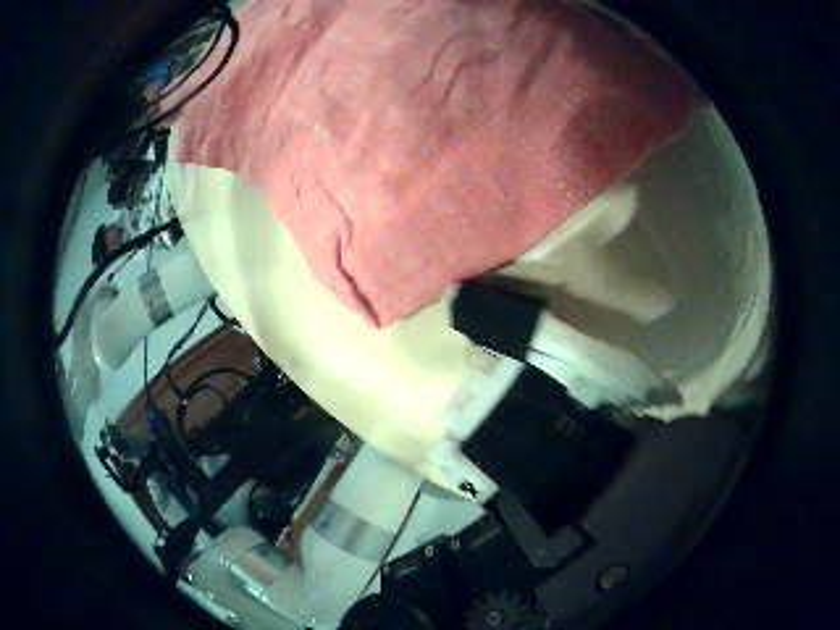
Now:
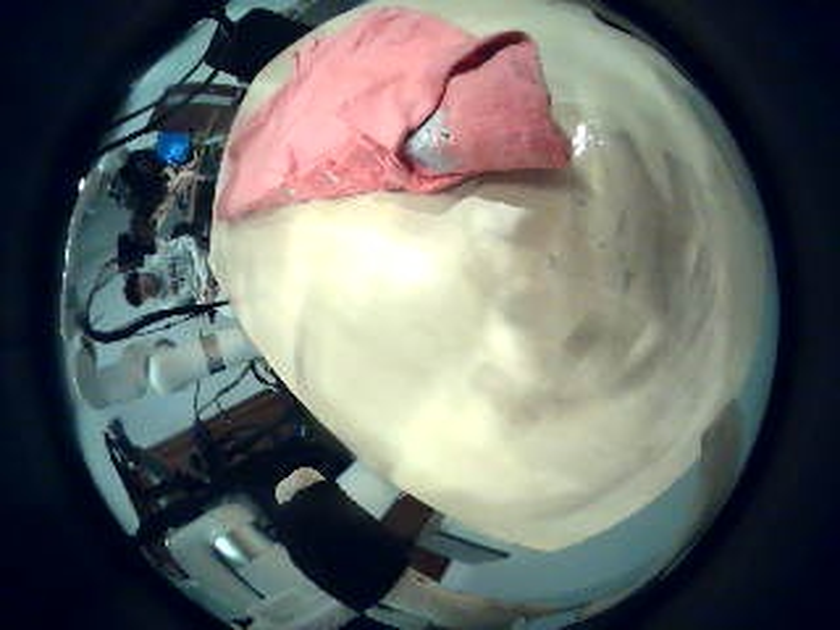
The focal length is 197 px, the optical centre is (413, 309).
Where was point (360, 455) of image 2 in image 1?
[386, 452]
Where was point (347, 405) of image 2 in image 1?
[387, 409]
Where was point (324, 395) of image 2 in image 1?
[331, 381]
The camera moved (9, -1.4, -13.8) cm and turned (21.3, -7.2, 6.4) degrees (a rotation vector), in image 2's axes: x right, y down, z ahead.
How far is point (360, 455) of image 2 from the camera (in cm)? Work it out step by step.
Match in image 1: (386, 452)
Lens distortion: too large to triangulate
Estimated depth ~ 25.1 cm
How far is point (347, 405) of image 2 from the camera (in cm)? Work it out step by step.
Match in image 1: (387, 409)
Lens distortion: too large to triangulate
Estimated depth ~ 22.9 cm
